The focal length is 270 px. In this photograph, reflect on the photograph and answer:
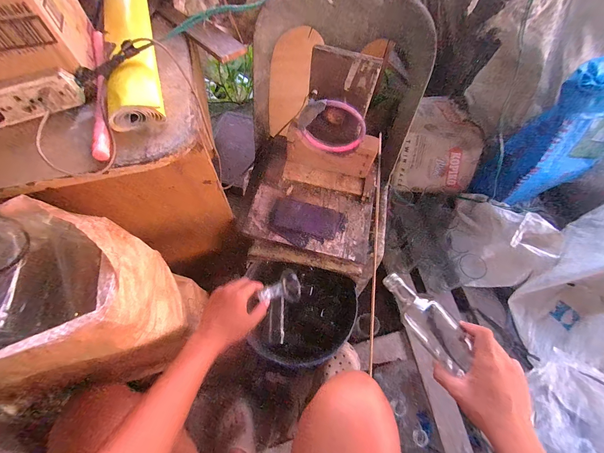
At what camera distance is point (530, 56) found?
0.81m

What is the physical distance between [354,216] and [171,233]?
0.45m

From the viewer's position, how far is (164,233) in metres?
0.66

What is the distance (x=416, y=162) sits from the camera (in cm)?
95.7

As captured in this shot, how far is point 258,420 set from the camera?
841mm

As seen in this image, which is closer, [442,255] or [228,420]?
[228,420]

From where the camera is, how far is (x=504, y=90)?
0.91 meters

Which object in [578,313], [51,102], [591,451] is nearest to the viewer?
[51,102]

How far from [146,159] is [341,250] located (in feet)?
1.41

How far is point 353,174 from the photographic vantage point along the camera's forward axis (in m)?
0.71

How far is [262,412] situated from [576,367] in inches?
36.28

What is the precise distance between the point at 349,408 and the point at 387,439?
58 millimetres

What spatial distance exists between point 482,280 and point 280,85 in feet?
3.96

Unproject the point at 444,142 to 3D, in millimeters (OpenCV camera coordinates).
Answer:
(464, -272, 890)

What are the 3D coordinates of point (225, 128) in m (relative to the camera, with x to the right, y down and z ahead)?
(-0.409, -0.523, 1.461)

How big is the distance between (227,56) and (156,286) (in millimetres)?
424

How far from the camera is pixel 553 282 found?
83.3 cm

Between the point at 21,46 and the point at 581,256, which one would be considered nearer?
the point at 21,46

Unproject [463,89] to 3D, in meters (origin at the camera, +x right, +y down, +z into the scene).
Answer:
(0.627, -0.533, 1.067)

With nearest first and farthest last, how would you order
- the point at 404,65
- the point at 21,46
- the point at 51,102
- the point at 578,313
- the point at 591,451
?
1. the point at 21,46
2. the point at 51,102
3. the point at 404,65
4. the point at 591,451
5. the point at 578,313

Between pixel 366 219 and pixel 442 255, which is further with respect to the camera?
pixel 442 255

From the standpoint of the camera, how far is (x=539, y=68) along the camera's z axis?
80.0cm

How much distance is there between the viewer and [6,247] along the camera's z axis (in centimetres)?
30.5
